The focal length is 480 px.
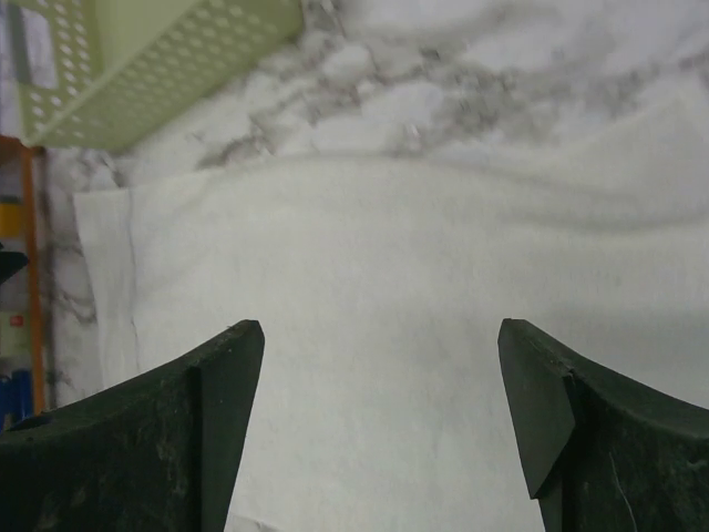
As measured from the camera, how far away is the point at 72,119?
0.429 metres

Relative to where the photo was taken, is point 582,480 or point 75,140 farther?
point 75,140

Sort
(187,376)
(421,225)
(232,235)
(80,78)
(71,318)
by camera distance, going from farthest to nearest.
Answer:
(71,318), (80,78), (232,235), (421,225), (187,376)

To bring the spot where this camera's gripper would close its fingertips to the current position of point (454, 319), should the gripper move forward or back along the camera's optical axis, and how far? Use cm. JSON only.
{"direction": "forward", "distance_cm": 14.5}

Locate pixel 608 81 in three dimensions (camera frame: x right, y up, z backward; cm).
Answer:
(13.2, 9.6, -23.7)

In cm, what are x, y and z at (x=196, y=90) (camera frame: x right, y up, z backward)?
(-13.3, 14.9, -42.3)

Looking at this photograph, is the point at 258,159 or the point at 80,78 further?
the point at 80,78

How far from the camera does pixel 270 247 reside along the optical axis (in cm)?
39.1

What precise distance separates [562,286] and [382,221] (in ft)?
0.413

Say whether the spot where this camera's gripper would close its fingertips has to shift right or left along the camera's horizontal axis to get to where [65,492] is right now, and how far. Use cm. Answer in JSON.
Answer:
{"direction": "left", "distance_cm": 4.6}

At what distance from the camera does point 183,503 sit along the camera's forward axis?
9.7cm

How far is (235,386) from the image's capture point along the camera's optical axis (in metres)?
0.127

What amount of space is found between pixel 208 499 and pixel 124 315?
0.467 metres

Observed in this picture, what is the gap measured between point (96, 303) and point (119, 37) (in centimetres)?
28.4

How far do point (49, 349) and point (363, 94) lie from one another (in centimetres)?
54.4

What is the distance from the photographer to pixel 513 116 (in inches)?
10.57

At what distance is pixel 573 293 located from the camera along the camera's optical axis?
0.250m

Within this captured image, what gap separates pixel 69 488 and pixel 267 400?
34.1cm

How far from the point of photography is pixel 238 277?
415 millimetres

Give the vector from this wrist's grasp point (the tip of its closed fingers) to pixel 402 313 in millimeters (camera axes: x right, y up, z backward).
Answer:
(24, -12, -167)

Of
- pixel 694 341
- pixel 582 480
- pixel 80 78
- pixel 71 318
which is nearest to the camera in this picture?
pixel 582 480

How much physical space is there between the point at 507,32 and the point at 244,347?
239mm

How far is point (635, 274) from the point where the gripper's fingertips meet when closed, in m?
0.158

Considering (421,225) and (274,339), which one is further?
(274,339)

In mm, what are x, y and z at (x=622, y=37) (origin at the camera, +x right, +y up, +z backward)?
(137, 118, -232)

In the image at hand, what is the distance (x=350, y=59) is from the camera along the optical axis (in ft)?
1.115

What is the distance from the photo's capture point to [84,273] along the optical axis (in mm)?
580
